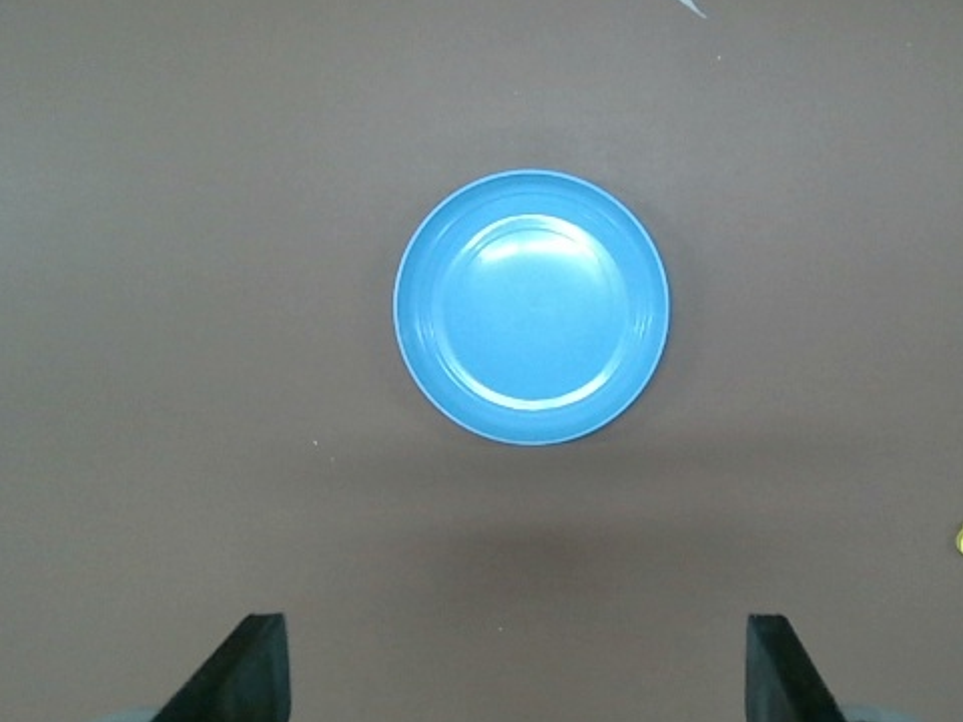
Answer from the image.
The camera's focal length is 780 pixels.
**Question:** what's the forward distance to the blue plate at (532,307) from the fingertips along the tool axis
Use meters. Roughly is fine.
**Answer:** 0.42

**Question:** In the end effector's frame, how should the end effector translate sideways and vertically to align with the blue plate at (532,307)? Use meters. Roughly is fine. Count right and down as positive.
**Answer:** [-0.02, -0.05]

